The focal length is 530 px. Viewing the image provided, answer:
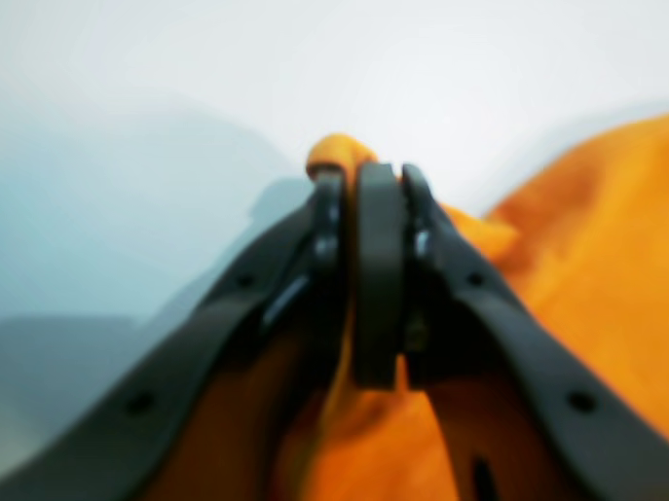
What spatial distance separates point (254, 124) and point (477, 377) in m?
0.093

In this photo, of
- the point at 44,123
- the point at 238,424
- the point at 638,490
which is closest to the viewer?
the point at 638,490

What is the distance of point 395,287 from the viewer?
9.6 cm

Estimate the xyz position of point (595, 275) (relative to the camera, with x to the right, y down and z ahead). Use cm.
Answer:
(7.0, 0.7, 13.9)

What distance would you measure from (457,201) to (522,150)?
2.3 centimetres

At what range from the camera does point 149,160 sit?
5.49 inches

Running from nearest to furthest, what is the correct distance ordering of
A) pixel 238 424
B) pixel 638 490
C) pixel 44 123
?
pixel 638 490 → pixel 238 424 → pixel 44 123

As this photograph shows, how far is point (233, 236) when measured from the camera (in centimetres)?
14.0

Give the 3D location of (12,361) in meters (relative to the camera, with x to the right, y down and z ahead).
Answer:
(-0.082, 0.028, 0.141)

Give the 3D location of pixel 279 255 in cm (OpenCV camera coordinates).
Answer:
(-0.9, 0.1, 9.1)

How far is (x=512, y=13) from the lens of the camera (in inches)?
5.55

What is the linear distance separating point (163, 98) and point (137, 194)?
0.026 meters

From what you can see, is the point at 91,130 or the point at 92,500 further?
the point at 91,130

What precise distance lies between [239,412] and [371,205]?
0.046 metres

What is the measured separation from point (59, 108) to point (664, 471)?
14.7cm

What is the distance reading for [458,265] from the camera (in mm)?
88

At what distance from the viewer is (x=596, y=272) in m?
0.139

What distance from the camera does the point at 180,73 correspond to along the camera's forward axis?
0.459 feet

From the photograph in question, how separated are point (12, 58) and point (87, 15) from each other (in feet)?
0.072

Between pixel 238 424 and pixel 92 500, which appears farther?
pixel 238 424

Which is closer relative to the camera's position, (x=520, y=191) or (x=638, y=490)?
(x=638, y=490)

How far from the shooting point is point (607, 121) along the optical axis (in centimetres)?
14.3

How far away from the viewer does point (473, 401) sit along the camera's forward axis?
0.079 m
